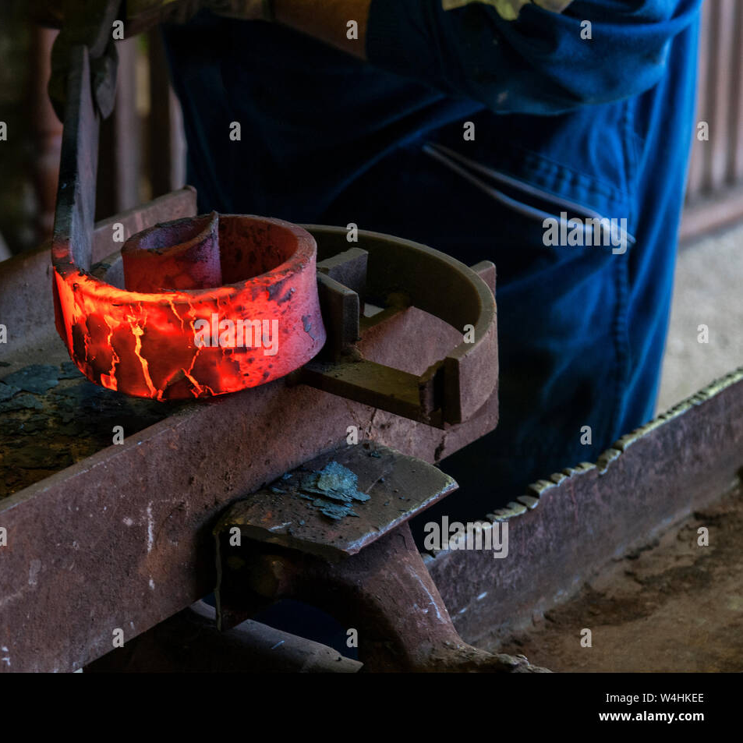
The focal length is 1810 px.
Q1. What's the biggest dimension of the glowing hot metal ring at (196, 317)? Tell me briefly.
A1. 19 cm end to end.

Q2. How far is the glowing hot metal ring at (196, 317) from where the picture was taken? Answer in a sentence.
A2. That's 129 cm.

